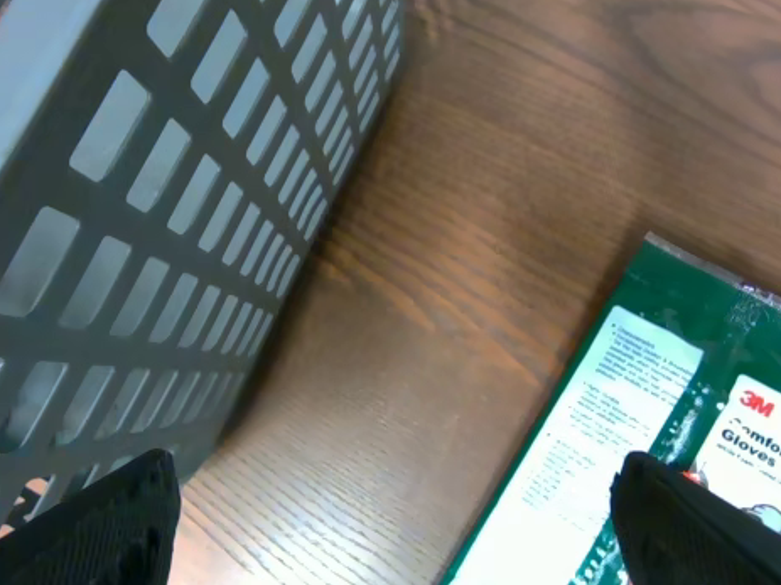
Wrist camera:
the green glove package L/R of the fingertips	right
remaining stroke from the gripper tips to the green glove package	16.1 centimetres
